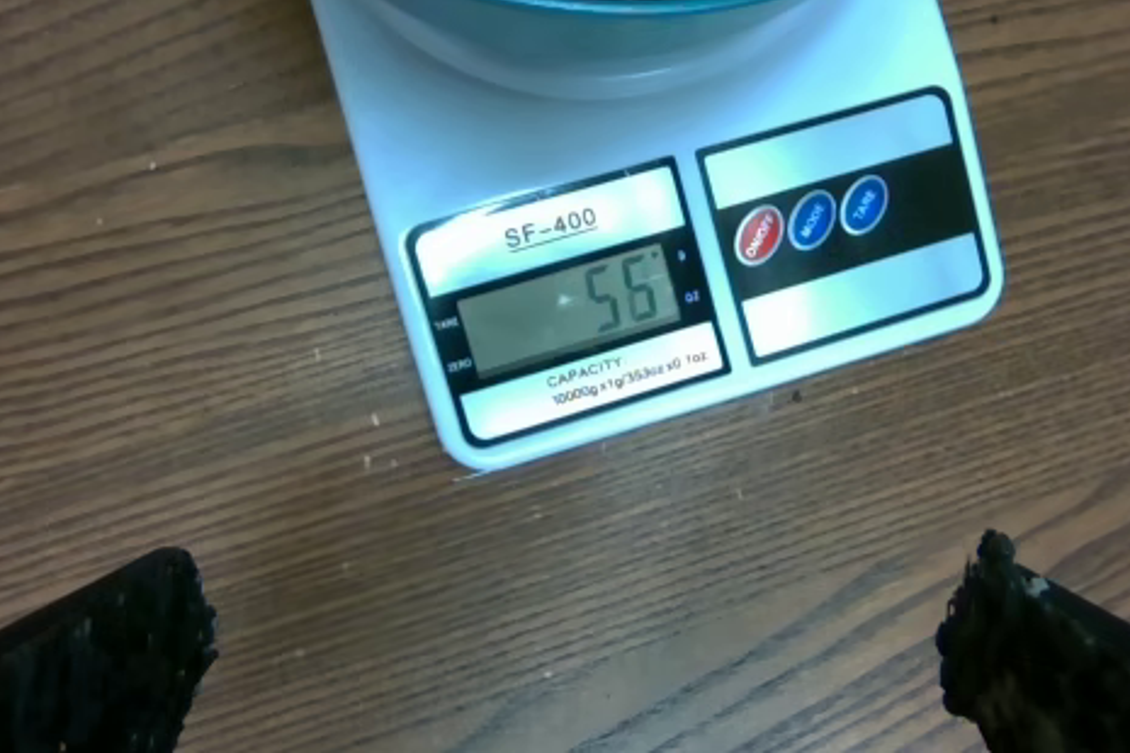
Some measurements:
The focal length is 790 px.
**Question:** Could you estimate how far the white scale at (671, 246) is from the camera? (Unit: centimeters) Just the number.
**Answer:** 19.6

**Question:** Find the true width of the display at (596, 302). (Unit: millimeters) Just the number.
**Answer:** 20

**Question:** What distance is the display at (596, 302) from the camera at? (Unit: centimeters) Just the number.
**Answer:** 19.5

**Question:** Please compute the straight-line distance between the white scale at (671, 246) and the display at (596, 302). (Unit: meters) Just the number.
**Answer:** 0.023

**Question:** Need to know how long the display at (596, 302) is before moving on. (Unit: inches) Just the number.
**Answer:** 2.0

